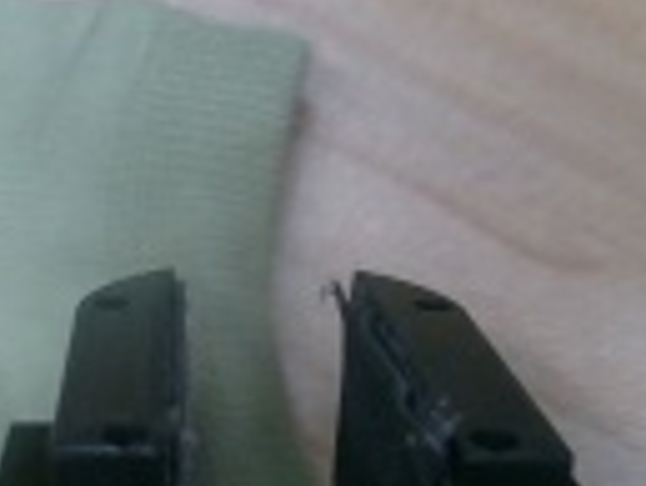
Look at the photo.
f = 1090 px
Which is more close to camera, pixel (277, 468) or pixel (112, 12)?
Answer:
Going with pixel (277, 468).
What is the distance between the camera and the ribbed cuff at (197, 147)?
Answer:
Its depth is about 11.0 centimetres.
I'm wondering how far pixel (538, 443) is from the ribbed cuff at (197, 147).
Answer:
It comes to 4.9 centimetres.
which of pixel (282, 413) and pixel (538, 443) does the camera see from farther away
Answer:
Probably pixel (282, 413).
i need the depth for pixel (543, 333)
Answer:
It's about 12.6 centimetres away.
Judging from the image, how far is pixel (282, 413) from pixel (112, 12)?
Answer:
Looks like 5.9 centimetres.
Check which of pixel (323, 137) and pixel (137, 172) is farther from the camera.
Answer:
Pixel (323, 137) sits farther back.
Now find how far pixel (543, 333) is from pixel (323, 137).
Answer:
Just about 3.4 centimetres.
